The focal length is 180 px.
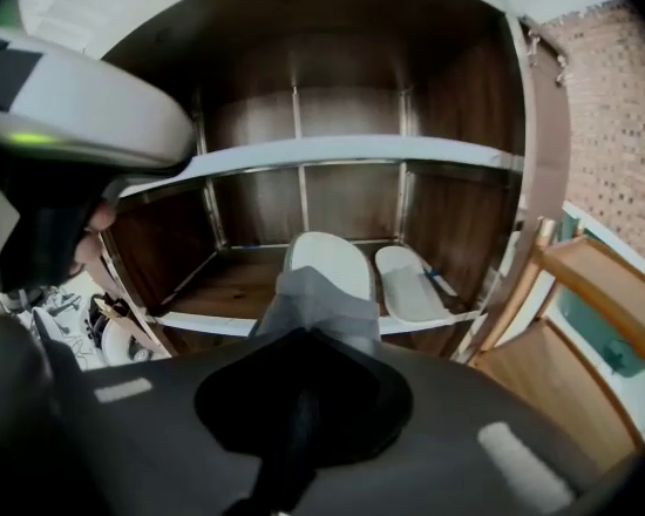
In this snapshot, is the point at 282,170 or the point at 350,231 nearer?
the point at 282,170

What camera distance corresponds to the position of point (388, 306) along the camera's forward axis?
0.337 m

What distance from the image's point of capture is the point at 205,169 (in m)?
0.176

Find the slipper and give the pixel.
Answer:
(327, 269)

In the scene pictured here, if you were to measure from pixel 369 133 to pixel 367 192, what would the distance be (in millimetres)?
199

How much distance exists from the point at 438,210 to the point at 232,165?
0.481m

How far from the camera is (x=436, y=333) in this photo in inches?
16.35

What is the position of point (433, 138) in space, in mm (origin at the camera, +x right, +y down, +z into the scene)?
(134, -137, 164)

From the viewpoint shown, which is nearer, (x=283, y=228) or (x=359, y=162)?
(x=359, y=162)

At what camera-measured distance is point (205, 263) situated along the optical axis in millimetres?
542

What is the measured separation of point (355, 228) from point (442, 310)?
1.351ft

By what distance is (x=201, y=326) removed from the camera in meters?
0.312

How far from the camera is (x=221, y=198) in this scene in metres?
0.573

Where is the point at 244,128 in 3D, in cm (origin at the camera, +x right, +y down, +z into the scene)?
(-25.1, -41.8, 45.5)

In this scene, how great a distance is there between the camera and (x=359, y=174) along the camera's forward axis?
54.7cm

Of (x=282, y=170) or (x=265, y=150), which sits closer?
(x=265, y=150)

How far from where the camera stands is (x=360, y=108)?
440 millimetres

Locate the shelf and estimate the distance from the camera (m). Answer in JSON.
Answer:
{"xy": [327, 157], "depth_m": 0.176}

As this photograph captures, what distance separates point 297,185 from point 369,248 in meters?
0.327
